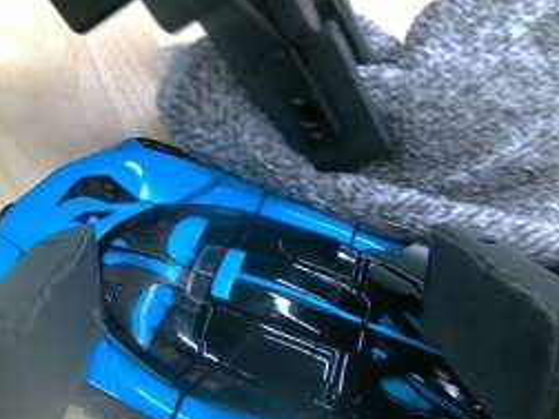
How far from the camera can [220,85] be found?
0.114 m

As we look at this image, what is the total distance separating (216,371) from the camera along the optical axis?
9.7 cm

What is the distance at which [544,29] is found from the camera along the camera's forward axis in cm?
13.9

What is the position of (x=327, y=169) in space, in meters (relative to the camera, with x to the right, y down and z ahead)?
(0.011, -0.010, 0.123)

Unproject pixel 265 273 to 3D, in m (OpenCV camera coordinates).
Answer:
(-0.003, 0.014, 0.108)

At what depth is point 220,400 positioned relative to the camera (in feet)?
0.313

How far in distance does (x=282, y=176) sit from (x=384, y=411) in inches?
2.27

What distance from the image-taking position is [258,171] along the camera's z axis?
0.400 ft

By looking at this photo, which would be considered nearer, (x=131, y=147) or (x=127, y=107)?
(x=131, y=147)

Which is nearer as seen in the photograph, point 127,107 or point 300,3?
point 300,3

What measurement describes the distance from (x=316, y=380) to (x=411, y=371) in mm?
20

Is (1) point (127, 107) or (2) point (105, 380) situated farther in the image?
(1) point (127, 107)

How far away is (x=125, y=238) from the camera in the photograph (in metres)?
0.111

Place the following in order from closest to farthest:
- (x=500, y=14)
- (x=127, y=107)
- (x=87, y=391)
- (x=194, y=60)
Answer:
1. (x=87, y=391)
2. (x=194, y=60)
3. (x=500, y=14)
4. (x=127, y=107)

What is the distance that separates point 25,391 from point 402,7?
0.211 metres

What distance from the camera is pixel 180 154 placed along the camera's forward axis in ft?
0.419

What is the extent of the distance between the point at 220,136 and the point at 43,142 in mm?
69

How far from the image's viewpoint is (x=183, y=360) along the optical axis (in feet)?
0.321

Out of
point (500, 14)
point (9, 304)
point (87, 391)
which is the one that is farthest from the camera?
point (500, 14)

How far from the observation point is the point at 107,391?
3.71 inches

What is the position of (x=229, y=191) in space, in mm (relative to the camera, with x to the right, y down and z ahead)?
(-13, -4, 123)
